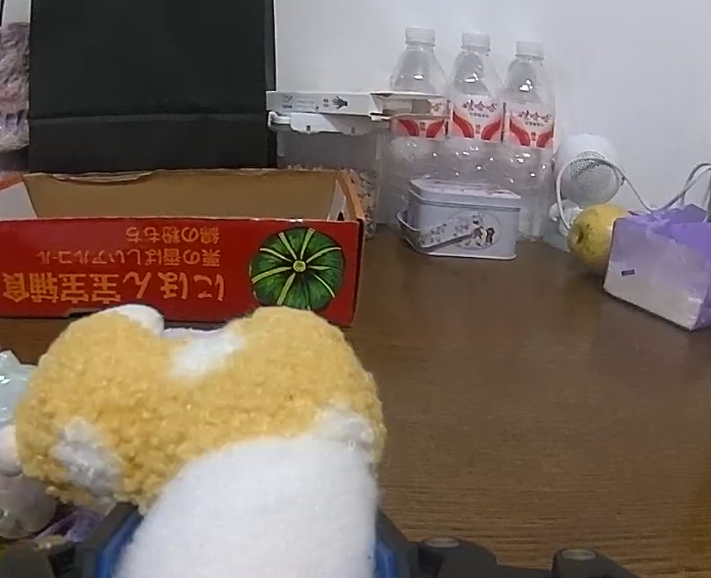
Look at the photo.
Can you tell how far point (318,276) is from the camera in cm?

38.9

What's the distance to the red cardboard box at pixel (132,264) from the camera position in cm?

37.7

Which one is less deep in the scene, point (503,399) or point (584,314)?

point (503,399)

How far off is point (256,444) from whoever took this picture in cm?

11.8

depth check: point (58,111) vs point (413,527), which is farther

point (58,111)

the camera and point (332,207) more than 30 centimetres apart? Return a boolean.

true

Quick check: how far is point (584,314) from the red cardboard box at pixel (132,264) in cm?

33.4

